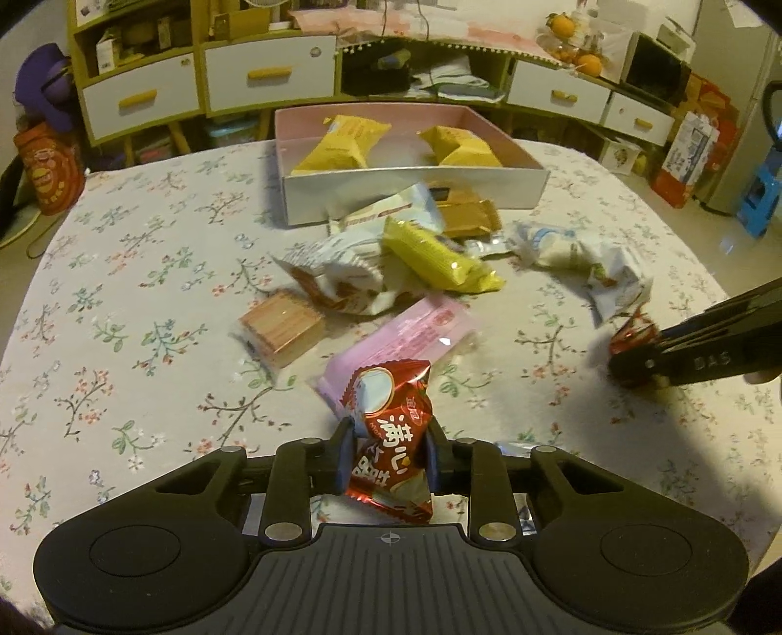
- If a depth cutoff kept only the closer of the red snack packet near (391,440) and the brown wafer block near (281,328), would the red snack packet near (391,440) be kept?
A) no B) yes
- B
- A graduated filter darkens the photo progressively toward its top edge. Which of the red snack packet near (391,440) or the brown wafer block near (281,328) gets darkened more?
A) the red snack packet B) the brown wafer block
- B
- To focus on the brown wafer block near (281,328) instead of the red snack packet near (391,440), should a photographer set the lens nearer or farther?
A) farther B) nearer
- A
